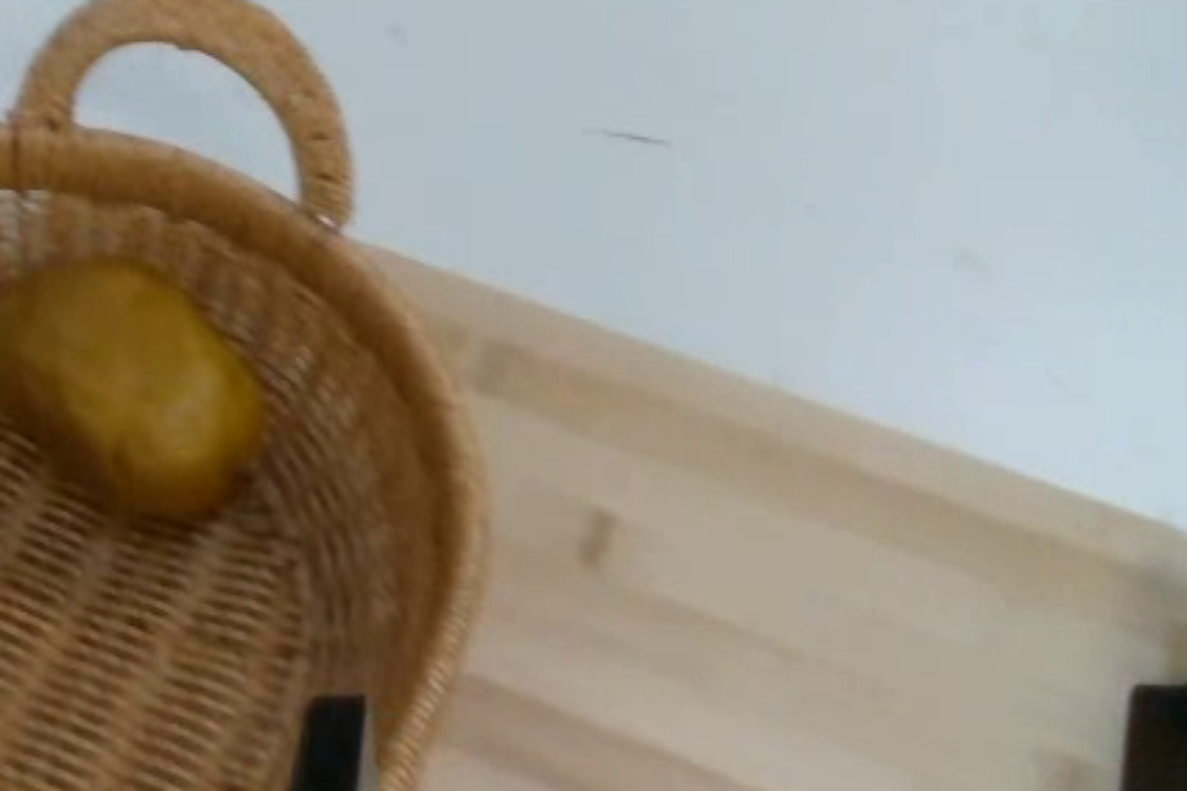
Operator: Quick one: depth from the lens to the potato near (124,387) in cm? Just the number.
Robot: 48.1
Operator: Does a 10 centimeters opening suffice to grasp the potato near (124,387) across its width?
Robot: yes
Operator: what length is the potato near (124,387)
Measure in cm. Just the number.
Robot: 9.1
